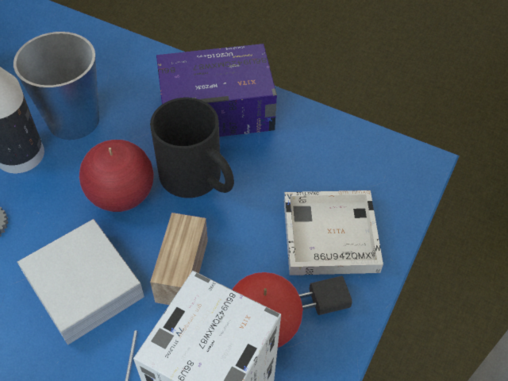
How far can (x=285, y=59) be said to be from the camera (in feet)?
5.785

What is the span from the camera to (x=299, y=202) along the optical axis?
743mm

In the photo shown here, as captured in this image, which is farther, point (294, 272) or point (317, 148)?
point (317, 148)

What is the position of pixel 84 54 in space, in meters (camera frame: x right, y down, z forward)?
(-0.198, -0.159, 0.770)

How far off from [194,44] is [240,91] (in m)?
1.076

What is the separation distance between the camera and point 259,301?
602mm

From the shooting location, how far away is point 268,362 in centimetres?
48.9

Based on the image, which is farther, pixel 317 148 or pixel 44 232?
pixel 317 148

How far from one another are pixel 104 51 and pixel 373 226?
0.442m

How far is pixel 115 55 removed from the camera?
0.888 m

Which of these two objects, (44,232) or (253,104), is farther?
(253,104)

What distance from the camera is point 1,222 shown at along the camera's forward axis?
72.0 centimetres

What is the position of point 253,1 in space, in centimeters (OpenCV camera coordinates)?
(-0.1, -54.8, 190.4)

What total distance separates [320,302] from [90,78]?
35.4 centimetres

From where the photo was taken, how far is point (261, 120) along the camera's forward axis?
2.602ft

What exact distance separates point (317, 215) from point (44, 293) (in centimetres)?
30.1

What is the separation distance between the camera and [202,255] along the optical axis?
701mm
